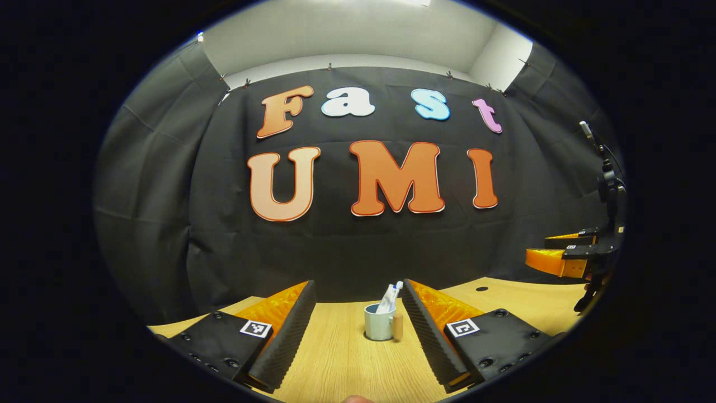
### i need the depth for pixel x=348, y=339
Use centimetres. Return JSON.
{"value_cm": 36.5}

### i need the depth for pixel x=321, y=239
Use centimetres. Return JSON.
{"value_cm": 63.5}

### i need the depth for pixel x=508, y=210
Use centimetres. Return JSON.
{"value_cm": 67.2}

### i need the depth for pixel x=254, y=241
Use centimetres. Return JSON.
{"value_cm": 62.4}

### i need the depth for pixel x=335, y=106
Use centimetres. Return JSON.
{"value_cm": 70.2}

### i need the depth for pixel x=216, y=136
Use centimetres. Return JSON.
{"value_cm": 60.0}

